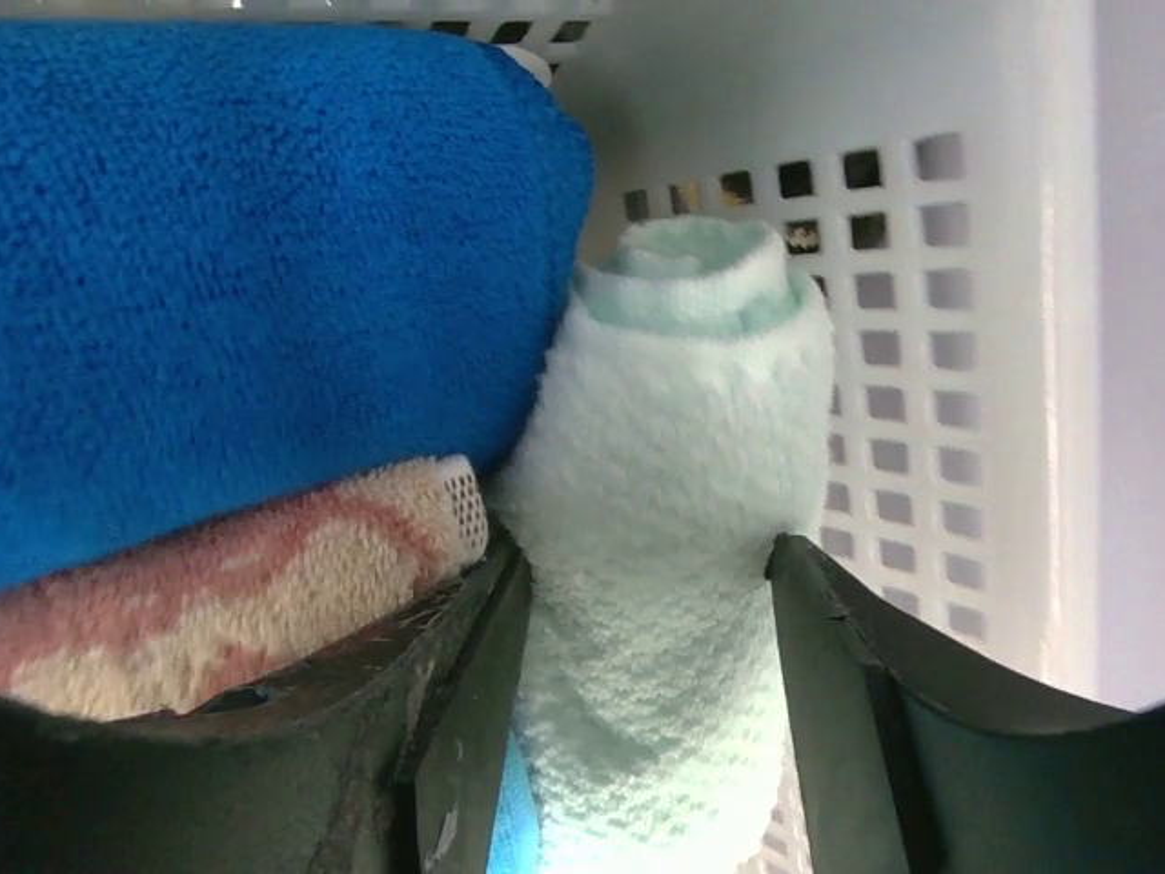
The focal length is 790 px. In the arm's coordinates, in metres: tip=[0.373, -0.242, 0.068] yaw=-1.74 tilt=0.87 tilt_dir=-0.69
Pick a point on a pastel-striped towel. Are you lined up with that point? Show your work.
Pastel-striped towel: pixel (157, 627)
Where the gripper would land if lowered straight down: (655, 550)
Offset right in the picture: about -0.078 m
Offset up in the picture: about 0.006 m (measured parallel to the ground, though from here the point appears below the landing spot)
Picture right, in the arm's axes = (cos(yaw), sin(yaw)) = (cos(-1.74), sin(-1.74)) = (-0.168, -0.986)
Picture up, in the arm's axes = (-sin(yaw), cos(yaw)) = (0.986, -0.168)
Move = offset right * picture right + offset up * picture up = -0.078 * (-0.168, -0.986) + 0.006 * (0.986, -0.168) = (0.019, 0.076) m
Goal = tip + move = (0.373, -0.242) + (0.019, 0.076) = (0.392, -0.166) m
Length of the move = sqrt(0.019^2 + 0.076^2) = 0.078 m
Lined up (within 0.02 m)? 0.078 >= 0.02, so no
